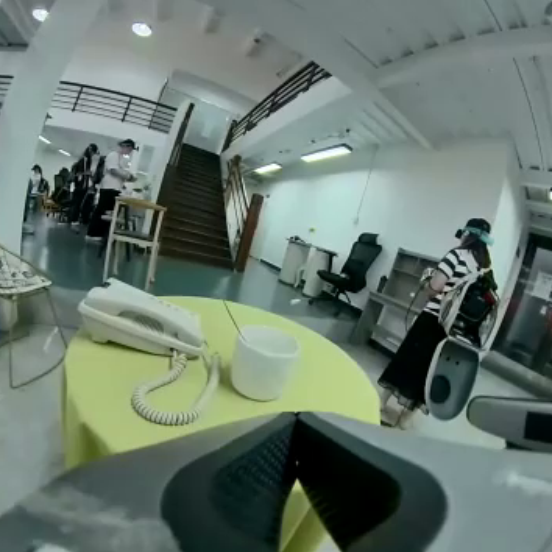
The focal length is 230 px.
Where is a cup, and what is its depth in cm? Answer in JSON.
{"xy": [264, 362], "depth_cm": 30.3}
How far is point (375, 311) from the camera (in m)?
2.66
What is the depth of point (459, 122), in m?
1.85
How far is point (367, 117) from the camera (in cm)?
244.3
